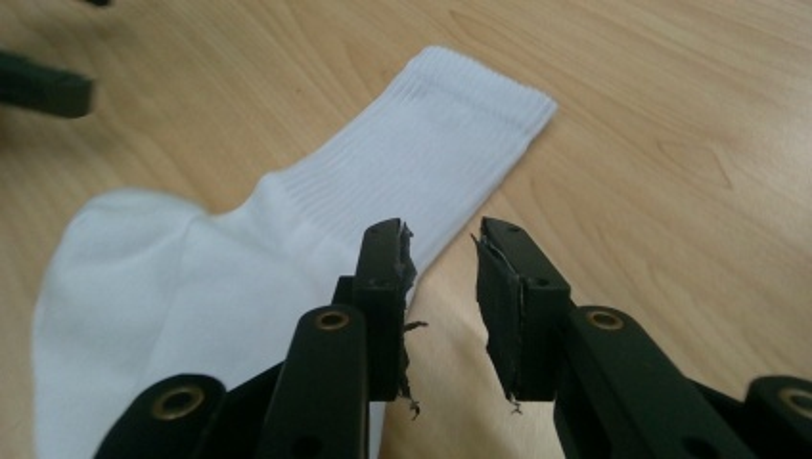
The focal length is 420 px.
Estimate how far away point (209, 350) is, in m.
0.148
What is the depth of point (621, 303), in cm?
14.3
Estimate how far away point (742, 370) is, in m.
0.130
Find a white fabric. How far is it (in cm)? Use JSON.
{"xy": [180, 287], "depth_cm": 16.2}
